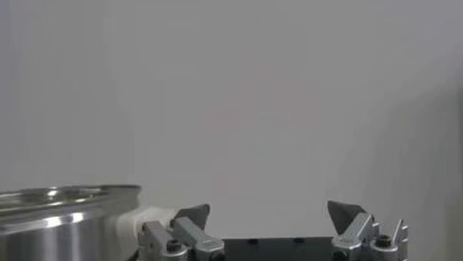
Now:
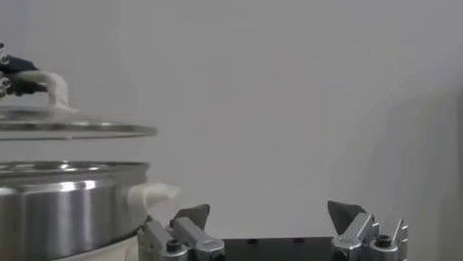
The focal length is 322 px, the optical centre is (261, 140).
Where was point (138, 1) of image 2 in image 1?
[127, 18]
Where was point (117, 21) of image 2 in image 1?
[107, 39]
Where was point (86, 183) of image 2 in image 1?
[73, 216]
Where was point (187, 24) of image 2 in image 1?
[178, 38]
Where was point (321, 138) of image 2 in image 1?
[320, 146]
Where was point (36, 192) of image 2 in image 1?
[19, 230]
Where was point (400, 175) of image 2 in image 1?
[403, 179]
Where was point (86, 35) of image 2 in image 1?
[76, 55]
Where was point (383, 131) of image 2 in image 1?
[384, 135]
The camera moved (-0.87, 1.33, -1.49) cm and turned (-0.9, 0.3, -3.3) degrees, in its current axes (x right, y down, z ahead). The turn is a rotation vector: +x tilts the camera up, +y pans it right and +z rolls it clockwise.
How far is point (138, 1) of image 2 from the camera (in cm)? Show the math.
Match in image 1: (127, 18)
Lens distortion: small
Corrected for the turn = (127, 18) rotated by (0.9, -0.3, 3.3) degrees = (132, 4)
Shift in x = 132 - 138 = -6 px, too small to triangulate
Estimated depth ~ 71.0 cm
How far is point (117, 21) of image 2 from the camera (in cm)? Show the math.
Match in image 1: (107, 39)
Lens distortion: small
Corrected for the turn = (107, 39) rotated by (0.9, -0.3, 3.3) degrees = (110, 24)
Shift in x = 110 - 117 = -7 px, too small to triangulate
Estimated depth ~ 70.7 cm
